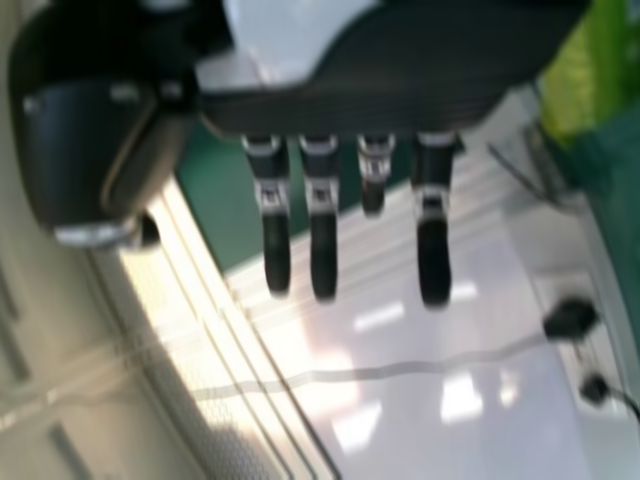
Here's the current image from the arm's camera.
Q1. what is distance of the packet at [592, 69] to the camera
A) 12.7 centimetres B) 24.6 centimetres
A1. A)

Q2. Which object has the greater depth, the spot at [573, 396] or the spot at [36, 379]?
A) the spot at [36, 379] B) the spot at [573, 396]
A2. A)

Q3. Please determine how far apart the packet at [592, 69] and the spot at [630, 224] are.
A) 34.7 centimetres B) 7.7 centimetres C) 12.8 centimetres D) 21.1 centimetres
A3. A)

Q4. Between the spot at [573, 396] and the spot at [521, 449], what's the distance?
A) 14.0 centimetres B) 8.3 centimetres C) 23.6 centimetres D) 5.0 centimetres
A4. A)

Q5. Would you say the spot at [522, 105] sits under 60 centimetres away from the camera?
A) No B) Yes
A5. B)

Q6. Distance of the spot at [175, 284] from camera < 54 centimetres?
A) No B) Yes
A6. A)

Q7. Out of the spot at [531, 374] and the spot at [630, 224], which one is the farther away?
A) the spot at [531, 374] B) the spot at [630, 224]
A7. A)

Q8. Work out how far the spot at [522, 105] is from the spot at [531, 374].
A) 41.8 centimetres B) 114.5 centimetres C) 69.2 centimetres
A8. A)

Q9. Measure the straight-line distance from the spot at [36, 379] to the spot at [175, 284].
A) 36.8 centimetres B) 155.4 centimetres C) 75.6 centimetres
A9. A)

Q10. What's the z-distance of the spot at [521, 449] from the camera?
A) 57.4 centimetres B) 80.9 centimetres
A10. A)

